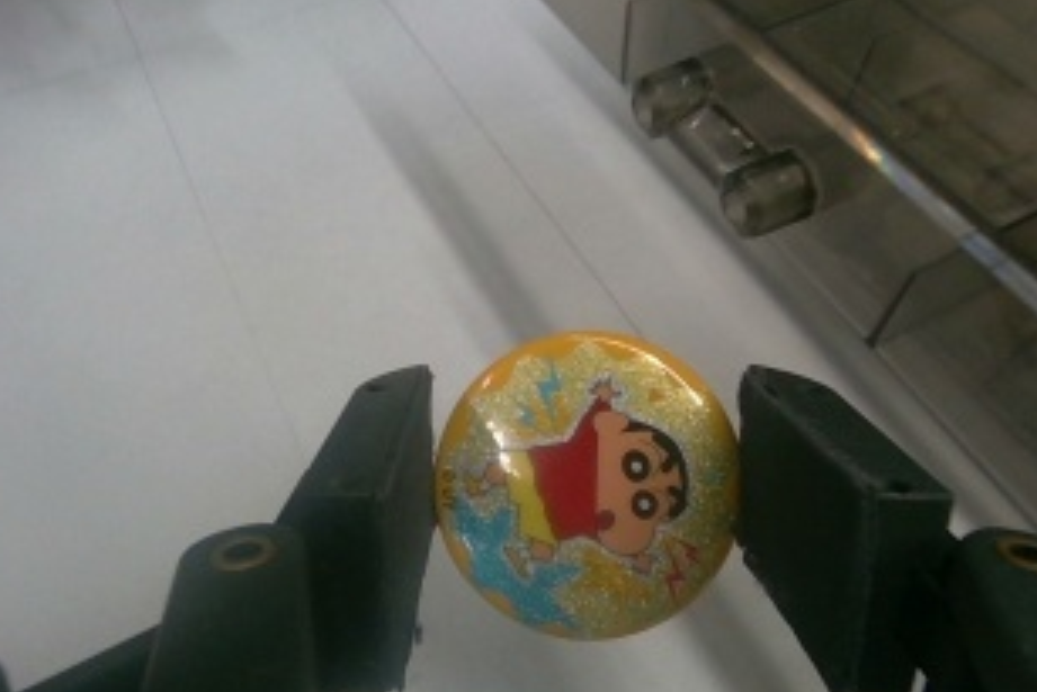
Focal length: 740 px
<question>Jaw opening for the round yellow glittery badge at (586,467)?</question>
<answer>roughly 3.6cm</answer>
